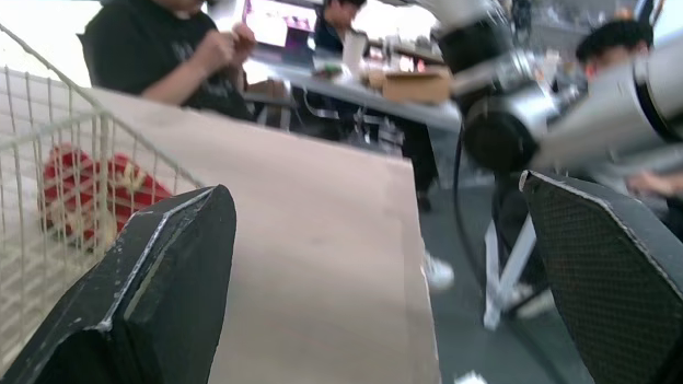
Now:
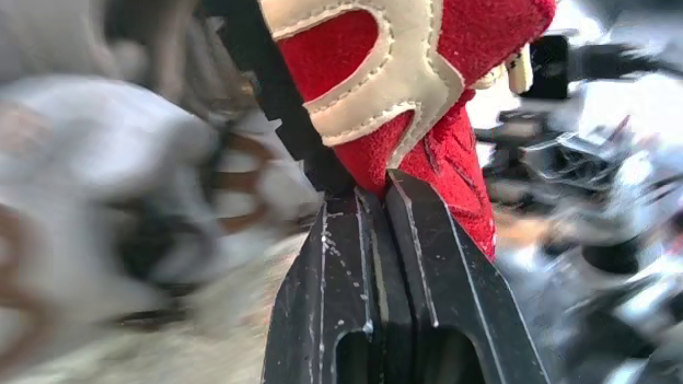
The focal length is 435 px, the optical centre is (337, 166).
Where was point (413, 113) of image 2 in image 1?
moved
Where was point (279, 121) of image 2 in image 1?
moved
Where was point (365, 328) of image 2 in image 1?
moved
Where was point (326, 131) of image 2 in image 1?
moved
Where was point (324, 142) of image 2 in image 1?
moved
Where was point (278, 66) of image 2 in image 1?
moved
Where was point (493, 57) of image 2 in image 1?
moved
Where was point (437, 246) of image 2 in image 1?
on the gripper
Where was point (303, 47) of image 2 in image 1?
moved
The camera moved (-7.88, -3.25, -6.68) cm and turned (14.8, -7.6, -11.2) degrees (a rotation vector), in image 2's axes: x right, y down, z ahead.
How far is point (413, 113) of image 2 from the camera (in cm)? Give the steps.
In image 1: it moved, so can't triangulate
Depth by eye ≈ 8.1 cm
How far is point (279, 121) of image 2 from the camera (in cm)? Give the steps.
In image 1: it moved, so can't triangulate
Depth by eye ≈ 8.8 cm
